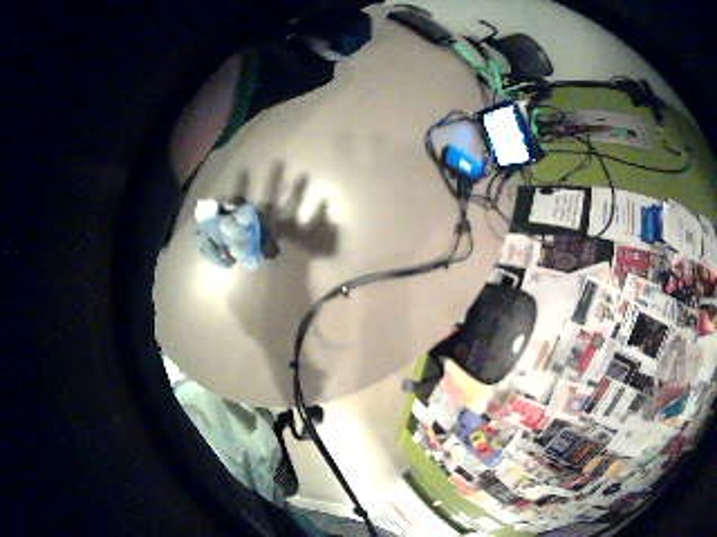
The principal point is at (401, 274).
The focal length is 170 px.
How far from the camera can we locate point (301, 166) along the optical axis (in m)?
0.154

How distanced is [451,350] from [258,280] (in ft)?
2.732

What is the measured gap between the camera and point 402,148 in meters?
0.207

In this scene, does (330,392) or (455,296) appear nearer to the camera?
(330,392)

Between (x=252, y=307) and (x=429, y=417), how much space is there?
1745 mm

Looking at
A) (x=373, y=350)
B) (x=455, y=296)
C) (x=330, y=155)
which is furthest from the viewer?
(x=455, y=296)

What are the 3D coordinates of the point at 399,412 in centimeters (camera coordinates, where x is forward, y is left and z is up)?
(150.3, 2.1, -150.2)

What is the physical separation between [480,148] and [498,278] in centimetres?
80.4

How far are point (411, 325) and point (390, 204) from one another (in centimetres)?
21.3

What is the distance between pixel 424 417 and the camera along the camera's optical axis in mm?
1310

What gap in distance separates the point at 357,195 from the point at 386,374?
0.330 metres

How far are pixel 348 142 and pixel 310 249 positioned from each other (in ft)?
0.471

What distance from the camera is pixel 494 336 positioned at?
2.205 feet

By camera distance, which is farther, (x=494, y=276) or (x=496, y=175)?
(x=494, y=276)

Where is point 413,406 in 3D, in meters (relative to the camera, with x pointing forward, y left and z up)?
(1.481, -0.120, -1.378)

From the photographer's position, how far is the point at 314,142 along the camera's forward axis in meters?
0.151

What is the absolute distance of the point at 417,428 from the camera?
1.535 m

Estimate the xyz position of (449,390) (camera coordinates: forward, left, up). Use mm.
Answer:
(1124, -367, -901)

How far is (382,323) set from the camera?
274 millimetres

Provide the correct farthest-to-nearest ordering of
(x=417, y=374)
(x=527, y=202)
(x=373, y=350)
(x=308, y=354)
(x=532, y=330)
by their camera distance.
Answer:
1. (x=417, y=374)
2. (x=527, y=202)
3. (x=532, y=330)
4. (x=373, y=350)
5. (x=308, y=354)

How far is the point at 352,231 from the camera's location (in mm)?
211

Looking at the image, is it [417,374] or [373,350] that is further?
[417,374]

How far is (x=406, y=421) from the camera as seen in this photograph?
166.9 centimetres
